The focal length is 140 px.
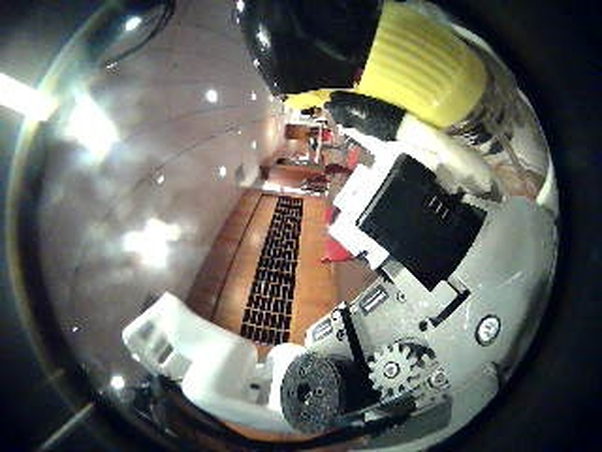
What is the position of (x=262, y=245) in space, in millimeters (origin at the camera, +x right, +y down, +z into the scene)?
(-880, 558, 3364)

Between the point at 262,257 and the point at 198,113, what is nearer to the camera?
the point at 198,113

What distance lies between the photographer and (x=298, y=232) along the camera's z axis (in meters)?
3.717

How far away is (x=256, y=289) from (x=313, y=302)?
1.143m

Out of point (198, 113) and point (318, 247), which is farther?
point (318, 247)

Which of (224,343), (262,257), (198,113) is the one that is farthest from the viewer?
(262,257)

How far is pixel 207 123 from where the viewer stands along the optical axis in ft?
7.221

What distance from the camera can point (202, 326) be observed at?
0.599 feet

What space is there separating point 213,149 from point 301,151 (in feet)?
12.999

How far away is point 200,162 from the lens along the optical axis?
233.7 cm

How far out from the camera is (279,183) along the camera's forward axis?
5.447 meters

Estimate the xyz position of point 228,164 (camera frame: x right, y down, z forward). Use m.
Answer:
(-1.795, -1.467, 3.284)

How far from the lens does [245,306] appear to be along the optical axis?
7.756 ft

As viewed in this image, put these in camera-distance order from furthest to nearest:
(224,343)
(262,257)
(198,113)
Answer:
(262,257), (198,113), (224,343)

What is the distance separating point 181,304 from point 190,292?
3.159 meters

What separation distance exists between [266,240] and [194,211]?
1740 millimetres

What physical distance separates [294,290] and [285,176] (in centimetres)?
409.4

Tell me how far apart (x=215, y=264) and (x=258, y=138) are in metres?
4.189

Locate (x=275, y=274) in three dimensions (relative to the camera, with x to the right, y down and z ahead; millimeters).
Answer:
(-498, 1088, 2917)

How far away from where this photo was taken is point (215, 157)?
2.734m

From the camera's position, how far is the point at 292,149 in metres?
5.926

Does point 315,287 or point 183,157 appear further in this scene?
point 315,287

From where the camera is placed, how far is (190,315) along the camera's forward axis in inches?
7.70
